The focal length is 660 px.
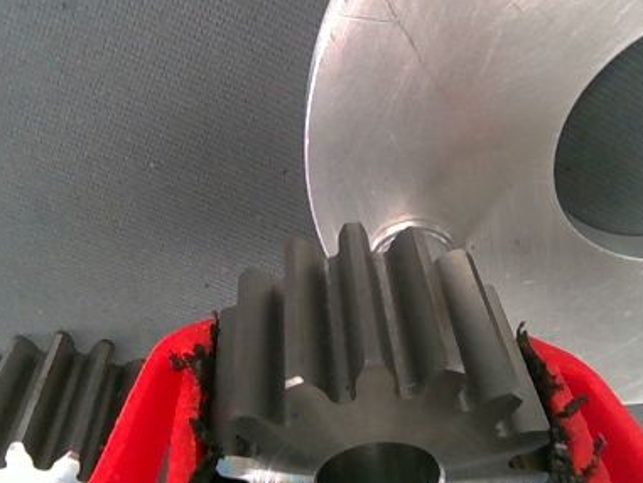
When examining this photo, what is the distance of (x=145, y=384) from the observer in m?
0.078

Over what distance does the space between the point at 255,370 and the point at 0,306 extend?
0.090 meters

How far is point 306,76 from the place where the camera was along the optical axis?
0.371 feet

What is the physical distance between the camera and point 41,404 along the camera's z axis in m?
0.135

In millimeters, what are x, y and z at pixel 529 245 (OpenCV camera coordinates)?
(40, 1, 129)

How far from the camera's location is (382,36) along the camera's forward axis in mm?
102

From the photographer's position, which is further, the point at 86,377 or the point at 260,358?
the point at 86,377

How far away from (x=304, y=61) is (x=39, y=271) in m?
0.073

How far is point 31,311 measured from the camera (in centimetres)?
14.5

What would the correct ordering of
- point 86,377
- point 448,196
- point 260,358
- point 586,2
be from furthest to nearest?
point 86,377 → point 448,196 → point 586,2 → point 260,358

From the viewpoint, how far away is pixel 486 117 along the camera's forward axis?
11.2 cm

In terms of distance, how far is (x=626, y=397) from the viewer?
157 mm

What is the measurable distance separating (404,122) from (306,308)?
0.145ft

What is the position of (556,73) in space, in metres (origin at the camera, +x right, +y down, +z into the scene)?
(0.038, -0.028, 0.107)

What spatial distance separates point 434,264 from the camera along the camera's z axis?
0.306 feet

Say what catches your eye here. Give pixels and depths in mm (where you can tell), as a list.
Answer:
- short peg (387, 238)
- larger gear (373, 370): 73 mm
- smaller gear (21, 472): 130 mm

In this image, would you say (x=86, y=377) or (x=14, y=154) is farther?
(x=86, y=377)

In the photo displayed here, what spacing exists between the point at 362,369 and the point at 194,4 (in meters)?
0.066
